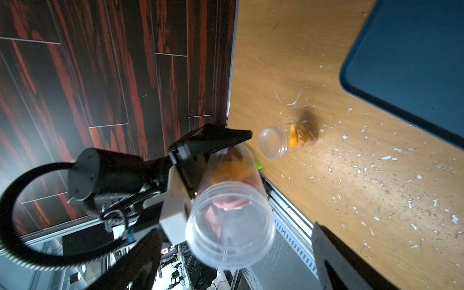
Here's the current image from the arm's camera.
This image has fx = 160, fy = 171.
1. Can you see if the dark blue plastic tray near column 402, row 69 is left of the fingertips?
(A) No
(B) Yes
A
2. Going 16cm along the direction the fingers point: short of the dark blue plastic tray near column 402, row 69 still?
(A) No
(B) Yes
B
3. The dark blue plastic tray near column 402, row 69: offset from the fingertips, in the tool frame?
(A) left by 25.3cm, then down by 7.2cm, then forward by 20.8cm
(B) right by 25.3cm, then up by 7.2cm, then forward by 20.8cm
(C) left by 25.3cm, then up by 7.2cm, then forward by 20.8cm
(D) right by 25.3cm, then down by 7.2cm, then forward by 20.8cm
B
